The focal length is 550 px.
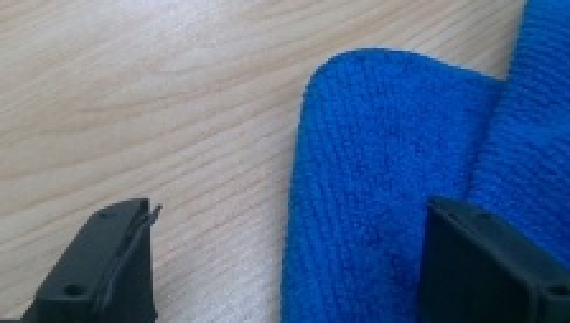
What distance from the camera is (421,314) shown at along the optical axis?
0.095 meters

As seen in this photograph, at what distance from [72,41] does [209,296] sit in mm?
82

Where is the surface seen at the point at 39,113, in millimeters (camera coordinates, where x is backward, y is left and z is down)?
(-133, 61, -12)

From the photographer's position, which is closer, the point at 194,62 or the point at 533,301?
the point at 533,301

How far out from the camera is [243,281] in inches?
4.54

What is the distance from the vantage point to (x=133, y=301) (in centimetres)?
7.9

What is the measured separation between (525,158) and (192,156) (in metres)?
0.071

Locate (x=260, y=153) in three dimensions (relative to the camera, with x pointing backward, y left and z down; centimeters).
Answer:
(-13.5, 0.6, -0.2)

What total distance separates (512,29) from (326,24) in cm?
5.6

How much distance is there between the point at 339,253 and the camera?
0.097m

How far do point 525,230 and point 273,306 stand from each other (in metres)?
0.049

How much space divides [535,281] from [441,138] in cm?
5.5

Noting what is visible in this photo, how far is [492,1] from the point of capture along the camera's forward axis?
7.08 inches

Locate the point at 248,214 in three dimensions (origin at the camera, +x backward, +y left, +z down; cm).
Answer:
(-12.5, 0.9, 1.2)

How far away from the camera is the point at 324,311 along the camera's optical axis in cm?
9.1

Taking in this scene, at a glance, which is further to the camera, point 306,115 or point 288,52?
point 288,52

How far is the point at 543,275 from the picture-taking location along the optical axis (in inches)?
2.84

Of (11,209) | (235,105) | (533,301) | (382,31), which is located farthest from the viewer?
(382,31)

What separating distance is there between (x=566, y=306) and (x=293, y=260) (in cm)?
4.4

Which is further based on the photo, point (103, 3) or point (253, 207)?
point (103, 3)

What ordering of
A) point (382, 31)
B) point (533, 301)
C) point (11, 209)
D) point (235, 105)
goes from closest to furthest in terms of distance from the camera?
point (533, 301) < point (11, 209) < point (235, 105) < point (382, 31)

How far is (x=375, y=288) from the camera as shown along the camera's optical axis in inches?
3.74

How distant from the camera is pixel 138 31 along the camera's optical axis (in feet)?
0.503
